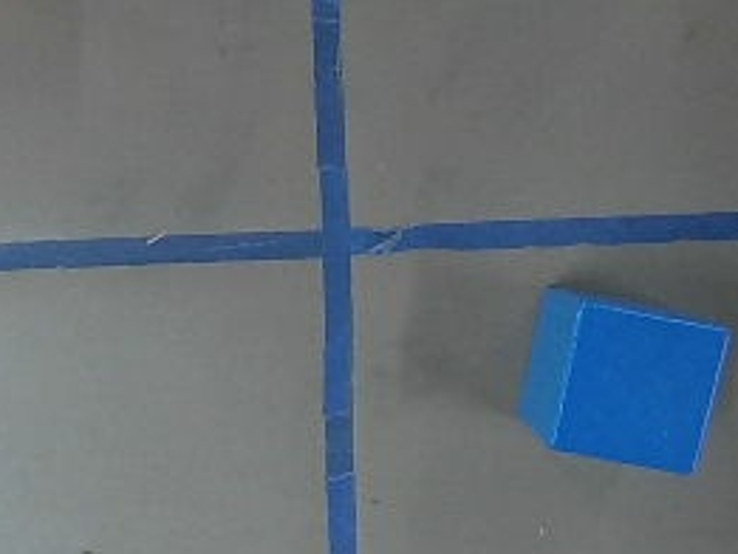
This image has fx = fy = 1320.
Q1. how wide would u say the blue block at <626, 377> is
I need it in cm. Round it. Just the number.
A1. 6

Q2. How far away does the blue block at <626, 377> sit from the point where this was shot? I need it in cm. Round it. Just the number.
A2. 42

